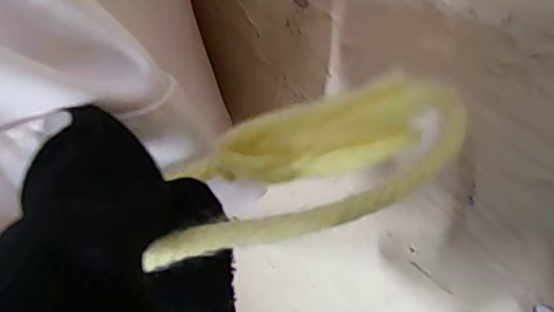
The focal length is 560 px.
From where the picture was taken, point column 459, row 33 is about 12 cm away.
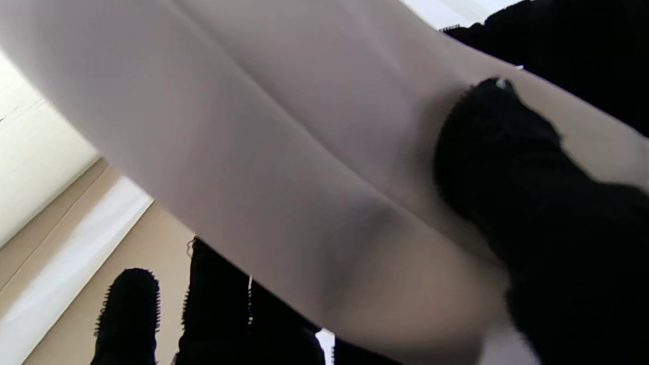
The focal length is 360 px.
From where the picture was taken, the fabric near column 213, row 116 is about 8 cm away.
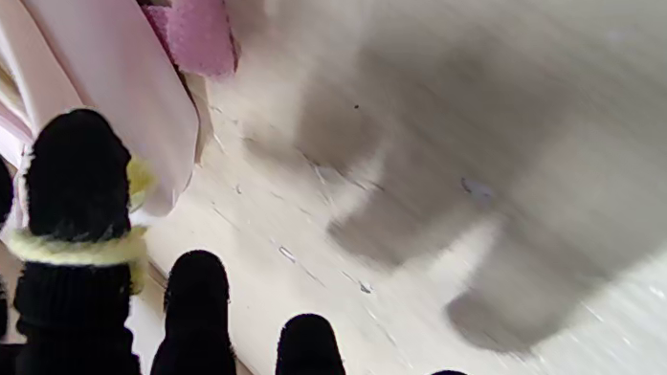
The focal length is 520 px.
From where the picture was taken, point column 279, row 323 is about 33 cm away.
